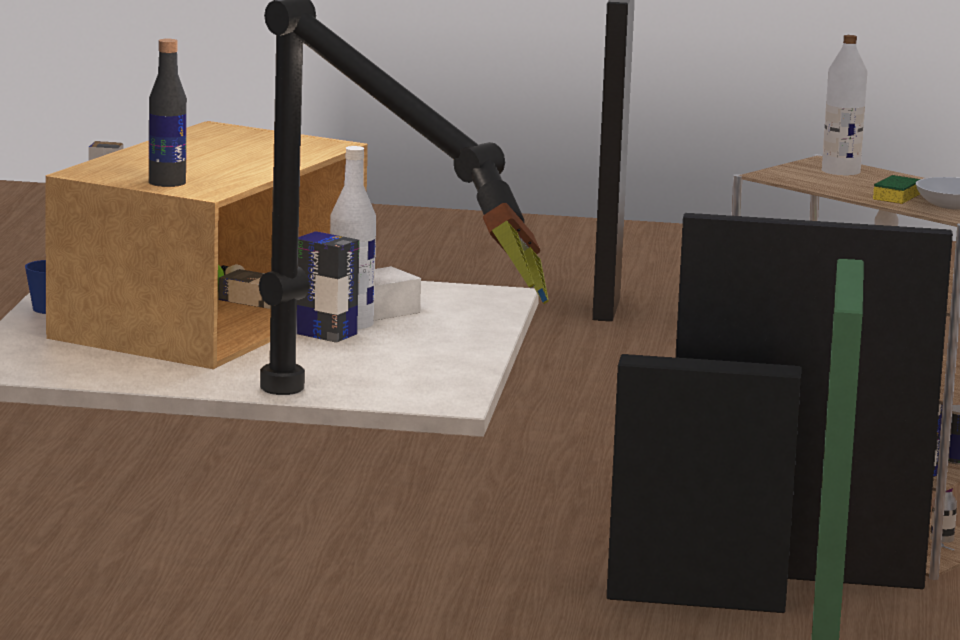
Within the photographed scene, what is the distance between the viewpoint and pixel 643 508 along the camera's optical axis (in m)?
6.367

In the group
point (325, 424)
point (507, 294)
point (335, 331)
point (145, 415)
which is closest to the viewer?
point (325, 424)

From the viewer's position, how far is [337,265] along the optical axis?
16.114 feet

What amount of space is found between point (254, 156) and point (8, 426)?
2.583 meters

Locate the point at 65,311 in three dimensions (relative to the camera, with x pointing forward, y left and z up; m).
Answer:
(4.885, 0.672, 0.014)

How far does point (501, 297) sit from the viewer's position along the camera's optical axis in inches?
206.61

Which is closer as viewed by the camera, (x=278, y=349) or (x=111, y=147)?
(x=278, y=349)

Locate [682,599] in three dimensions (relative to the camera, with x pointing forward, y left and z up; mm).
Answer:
(6412, -431, -595)

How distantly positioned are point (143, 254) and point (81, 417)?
2784 mm

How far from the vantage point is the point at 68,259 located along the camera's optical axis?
4858mm

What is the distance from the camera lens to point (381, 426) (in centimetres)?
460.9

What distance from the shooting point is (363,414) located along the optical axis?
181.41 inches

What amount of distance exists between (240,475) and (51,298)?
228.1 centimetres

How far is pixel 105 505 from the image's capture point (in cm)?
689.9

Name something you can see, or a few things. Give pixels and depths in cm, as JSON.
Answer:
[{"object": "bottle", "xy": [167, 121], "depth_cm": 476.8}]

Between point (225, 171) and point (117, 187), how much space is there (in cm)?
21.0

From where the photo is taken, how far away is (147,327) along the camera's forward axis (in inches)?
189.76

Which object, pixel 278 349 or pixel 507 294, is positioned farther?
pixel 507 294
